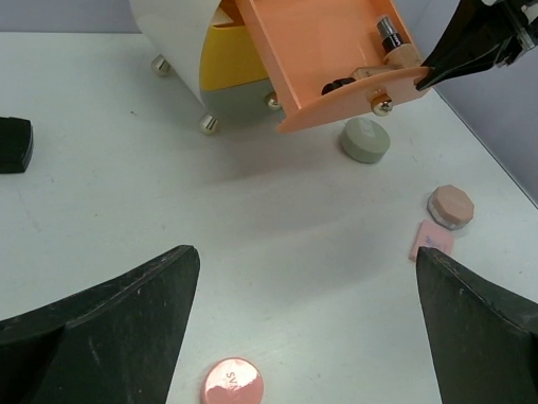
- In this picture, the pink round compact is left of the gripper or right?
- left
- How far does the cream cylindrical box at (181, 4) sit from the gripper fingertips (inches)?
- 14.5 in
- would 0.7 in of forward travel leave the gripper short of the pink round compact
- yes
